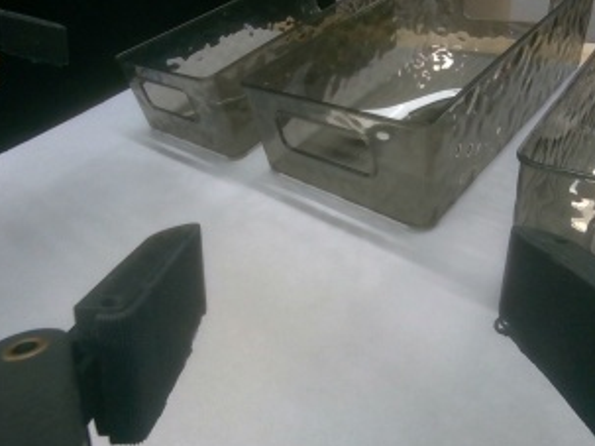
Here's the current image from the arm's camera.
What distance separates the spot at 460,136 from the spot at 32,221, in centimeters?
35.0
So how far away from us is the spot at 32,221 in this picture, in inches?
14.7
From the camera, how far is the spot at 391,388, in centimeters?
19.5
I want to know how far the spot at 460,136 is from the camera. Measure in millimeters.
244
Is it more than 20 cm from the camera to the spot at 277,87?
yes
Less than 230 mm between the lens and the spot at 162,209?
no
